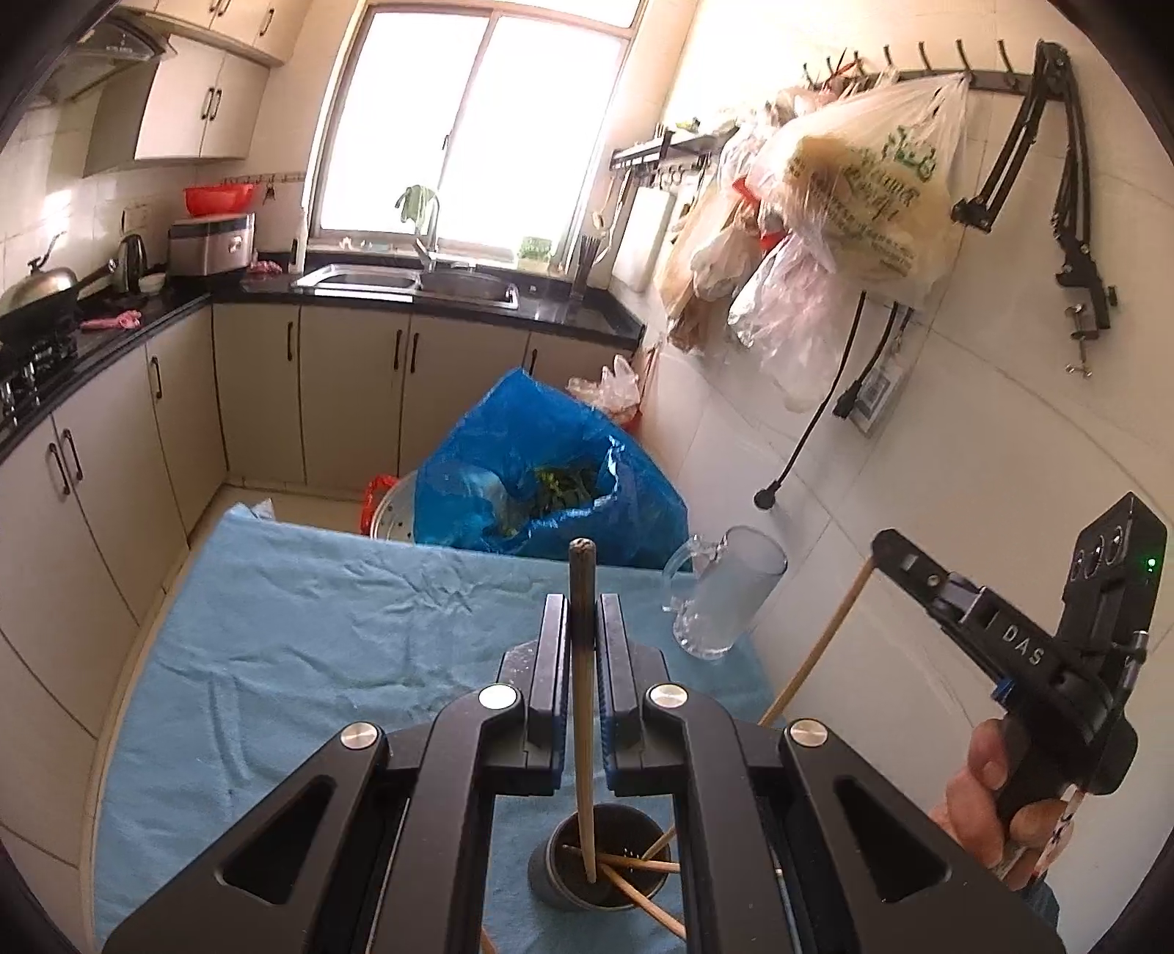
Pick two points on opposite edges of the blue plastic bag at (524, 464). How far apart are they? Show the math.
Real span ≈ 41.3 cm
Edge pixels: (431, 453), (669, 481)
Span in pixels = sqrt((669 - 431)^2 + (481 - 453)^2) = 240 px
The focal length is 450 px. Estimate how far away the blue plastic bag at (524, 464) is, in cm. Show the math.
Depth = focal length * real span / span in pixels = 450 * 41.3 / 240 = 77.4 cm
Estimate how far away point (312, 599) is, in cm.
41.2
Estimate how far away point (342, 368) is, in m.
1.24
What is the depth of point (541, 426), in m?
0.77
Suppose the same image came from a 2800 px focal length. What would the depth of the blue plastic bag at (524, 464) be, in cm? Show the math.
Depth = focal length * real span / span in pixels = 2800 * 41.3 / 240 = 481.8 cm
